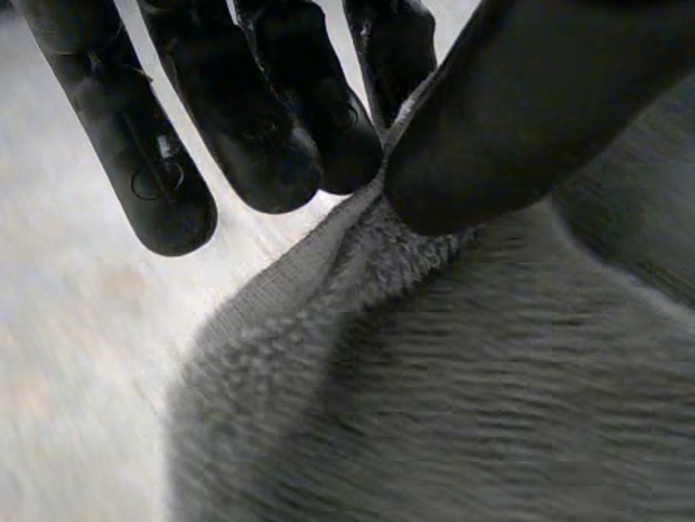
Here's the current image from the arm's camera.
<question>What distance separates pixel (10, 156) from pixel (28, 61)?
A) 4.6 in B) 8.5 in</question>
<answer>B</answer>
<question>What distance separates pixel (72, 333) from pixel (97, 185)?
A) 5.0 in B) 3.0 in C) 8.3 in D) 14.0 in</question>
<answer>C</answer>
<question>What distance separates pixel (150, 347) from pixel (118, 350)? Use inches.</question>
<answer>1.2 in.</answer>
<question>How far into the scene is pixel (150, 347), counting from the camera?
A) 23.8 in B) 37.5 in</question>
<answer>A</answer>
